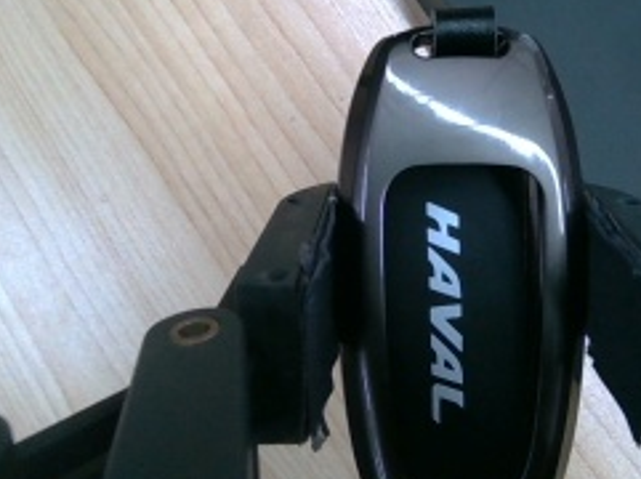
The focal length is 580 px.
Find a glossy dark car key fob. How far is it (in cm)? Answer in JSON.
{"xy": [458, 171], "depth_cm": 8.9}
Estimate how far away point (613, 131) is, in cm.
19.9
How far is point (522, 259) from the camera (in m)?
0.09
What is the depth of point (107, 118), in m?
0.20
